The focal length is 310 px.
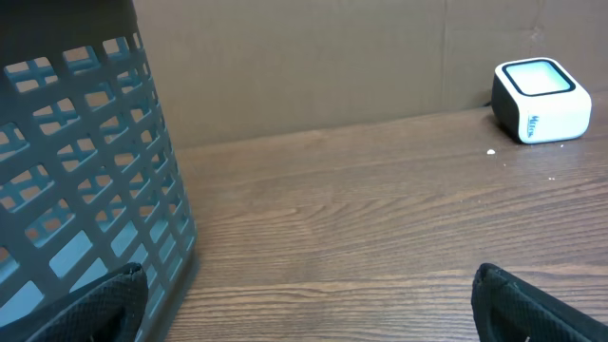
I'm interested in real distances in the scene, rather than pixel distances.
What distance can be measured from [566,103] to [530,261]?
263mm

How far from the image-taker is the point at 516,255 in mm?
285

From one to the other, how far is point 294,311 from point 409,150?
0.317 m

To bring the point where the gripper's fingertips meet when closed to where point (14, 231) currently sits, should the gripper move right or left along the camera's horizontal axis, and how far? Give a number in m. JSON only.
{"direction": "left", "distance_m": 0.140}

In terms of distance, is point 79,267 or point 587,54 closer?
point 79,267

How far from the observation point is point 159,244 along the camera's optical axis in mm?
261

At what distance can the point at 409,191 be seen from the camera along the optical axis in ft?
1.309

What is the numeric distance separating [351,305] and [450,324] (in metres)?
0.080

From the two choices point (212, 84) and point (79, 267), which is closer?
point (79, 267)

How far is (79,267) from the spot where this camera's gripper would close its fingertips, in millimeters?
161

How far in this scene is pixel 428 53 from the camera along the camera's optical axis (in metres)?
0.542

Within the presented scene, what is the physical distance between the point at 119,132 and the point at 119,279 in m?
0.175

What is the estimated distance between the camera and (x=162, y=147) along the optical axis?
0.271m

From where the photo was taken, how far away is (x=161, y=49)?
59.0 centimetres

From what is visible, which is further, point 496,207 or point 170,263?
point 496,207

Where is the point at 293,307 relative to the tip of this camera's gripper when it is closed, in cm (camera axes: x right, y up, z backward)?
(-1.1, -9.0, -18.7)

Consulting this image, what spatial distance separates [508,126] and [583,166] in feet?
0.372

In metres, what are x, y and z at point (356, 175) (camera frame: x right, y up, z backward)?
(0.075, -0.005, -0.456)

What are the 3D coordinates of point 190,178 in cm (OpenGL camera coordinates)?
(-20.5, -1.1, -54.8)

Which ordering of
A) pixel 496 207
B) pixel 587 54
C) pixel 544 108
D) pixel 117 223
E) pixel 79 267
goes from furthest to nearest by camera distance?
pixel 587 54 → pixel 544 108 → pixel 496 207 → pixel 117 223 → pixel 79 267

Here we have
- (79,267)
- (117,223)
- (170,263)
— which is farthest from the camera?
(170,263)

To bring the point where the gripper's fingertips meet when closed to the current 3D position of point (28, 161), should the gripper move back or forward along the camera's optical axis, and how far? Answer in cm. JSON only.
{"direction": "forward", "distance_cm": 5.9}

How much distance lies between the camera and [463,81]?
55.9 cm

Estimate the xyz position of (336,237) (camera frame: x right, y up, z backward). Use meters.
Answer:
(0.035, -0.075, -0.350)

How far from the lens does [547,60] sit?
1.528 feet

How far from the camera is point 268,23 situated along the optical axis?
54.7cm

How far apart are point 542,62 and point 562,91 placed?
0.240 feet
